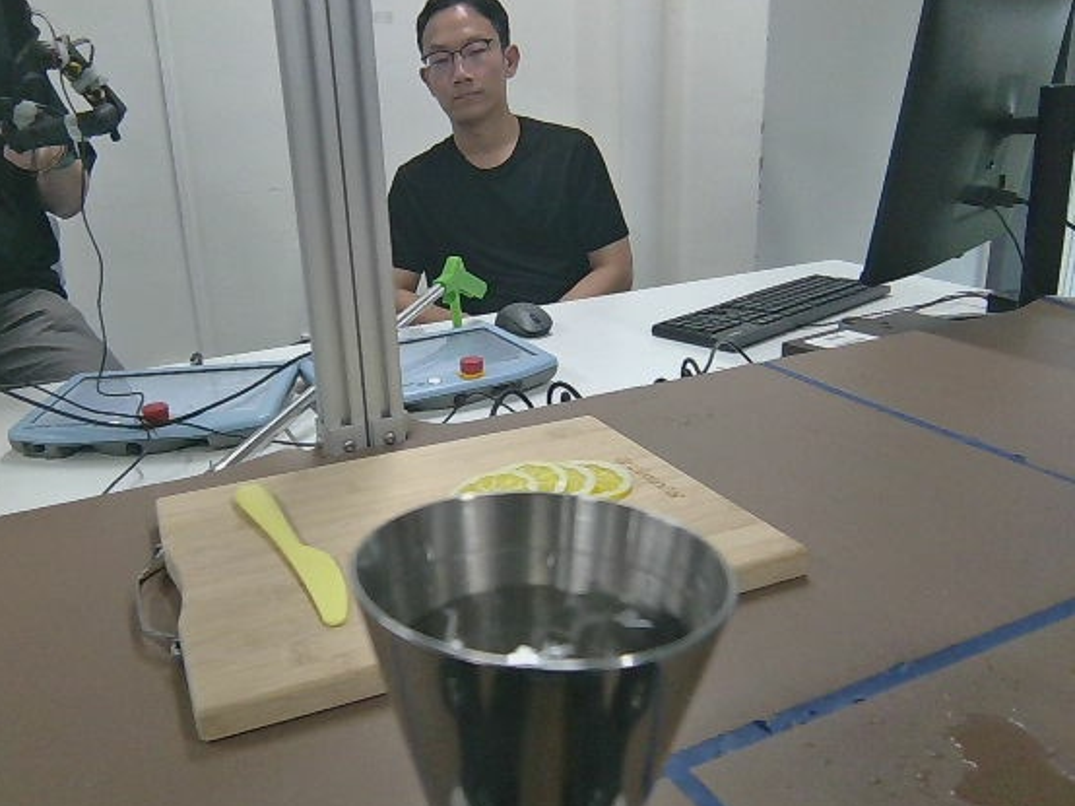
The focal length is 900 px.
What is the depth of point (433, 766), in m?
0.108
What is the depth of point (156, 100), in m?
2.344
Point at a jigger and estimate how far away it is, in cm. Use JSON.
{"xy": [540, 684], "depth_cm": 9.5}
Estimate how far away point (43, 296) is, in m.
1.493
